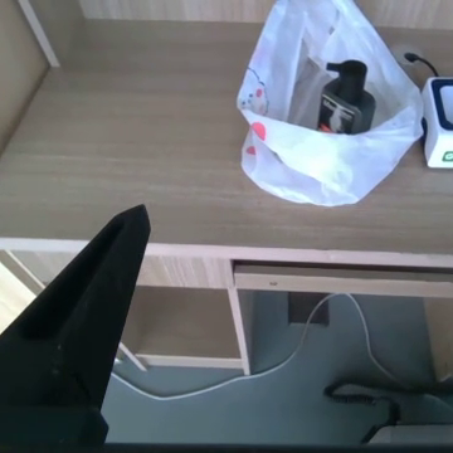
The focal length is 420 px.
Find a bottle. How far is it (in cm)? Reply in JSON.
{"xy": [346, 102], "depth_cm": 47.7}
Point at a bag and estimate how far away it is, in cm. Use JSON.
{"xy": [315, 167], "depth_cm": 46.5}
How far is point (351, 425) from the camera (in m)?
1.025
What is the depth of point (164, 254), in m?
0.495
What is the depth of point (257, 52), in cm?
54.2
